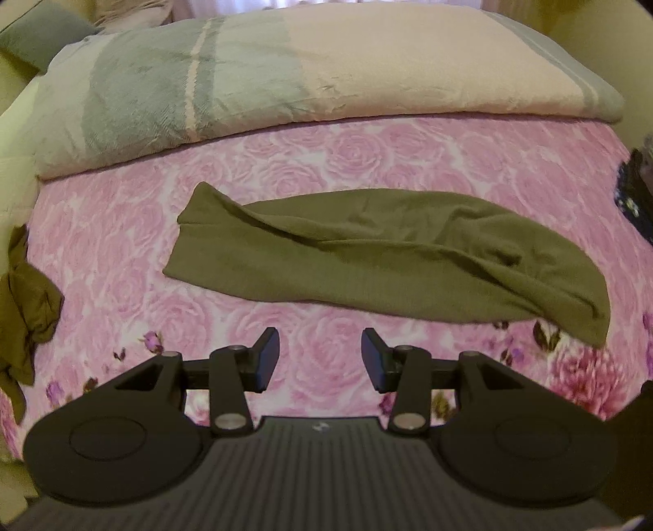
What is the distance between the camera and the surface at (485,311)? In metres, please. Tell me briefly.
It's about 0.420 m away.
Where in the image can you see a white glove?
I don't see any white glove in this image.
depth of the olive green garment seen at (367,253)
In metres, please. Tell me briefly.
0.476 m, roughly.
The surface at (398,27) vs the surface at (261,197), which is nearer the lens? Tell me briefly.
The surface at (261,197) sits closer.
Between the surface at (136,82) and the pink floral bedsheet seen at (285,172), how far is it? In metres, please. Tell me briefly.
Roughly 0.486 m.
